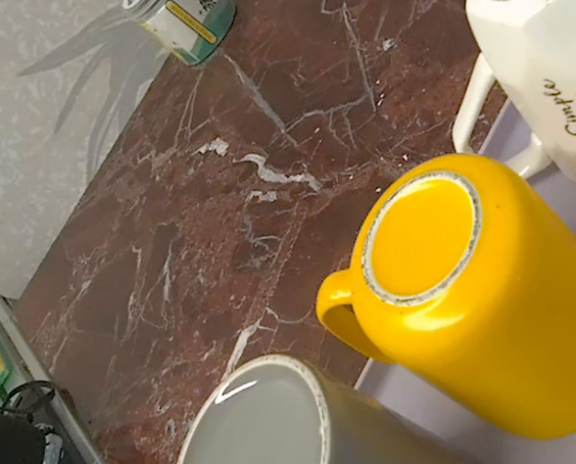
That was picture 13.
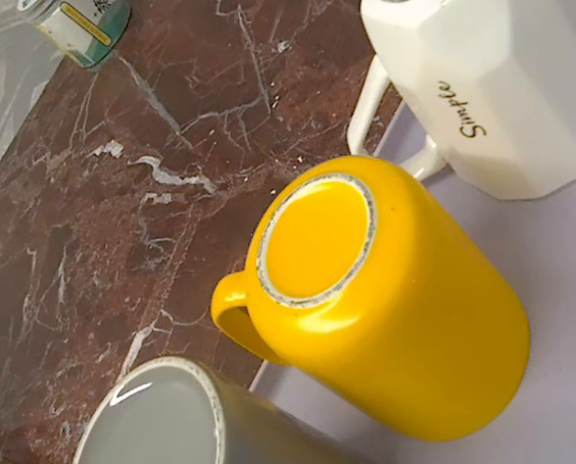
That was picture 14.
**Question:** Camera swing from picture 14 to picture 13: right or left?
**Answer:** left

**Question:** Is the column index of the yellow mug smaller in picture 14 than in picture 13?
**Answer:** yes

